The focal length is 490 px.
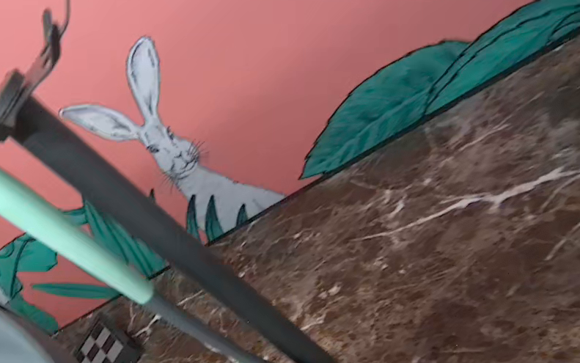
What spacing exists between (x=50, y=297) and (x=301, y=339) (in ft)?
2.471

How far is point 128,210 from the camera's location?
218mm

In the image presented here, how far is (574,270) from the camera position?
463 millimetres

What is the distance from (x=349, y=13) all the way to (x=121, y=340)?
495 mm

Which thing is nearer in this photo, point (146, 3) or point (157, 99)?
point (146, 3)

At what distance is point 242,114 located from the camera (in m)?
0.688

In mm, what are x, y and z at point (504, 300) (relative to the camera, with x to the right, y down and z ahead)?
(176, 100, 474)

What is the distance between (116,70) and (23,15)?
124 millimetres

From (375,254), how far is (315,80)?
0.720 feet

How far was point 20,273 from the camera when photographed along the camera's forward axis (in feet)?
2.734

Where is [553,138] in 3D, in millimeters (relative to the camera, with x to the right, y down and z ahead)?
(231, -27, 554)

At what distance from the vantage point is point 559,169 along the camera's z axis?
530 millimetres

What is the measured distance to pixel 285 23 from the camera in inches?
24.63

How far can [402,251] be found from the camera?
56.2 cm

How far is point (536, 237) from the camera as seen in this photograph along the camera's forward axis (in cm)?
49.7

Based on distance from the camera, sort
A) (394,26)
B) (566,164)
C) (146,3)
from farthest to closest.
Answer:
(394,26) → (146,3) → (566,164)

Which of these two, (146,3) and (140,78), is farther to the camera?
(140,78)

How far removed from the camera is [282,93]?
2.222ft

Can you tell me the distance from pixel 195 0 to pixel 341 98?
8.42 inches

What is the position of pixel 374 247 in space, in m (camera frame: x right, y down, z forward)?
(0.087, 0.073, 0.587)

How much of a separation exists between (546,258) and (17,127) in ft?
1.446

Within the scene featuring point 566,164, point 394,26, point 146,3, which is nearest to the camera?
point 566,164

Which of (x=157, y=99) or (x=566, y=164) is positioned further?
(x=157, y=99)
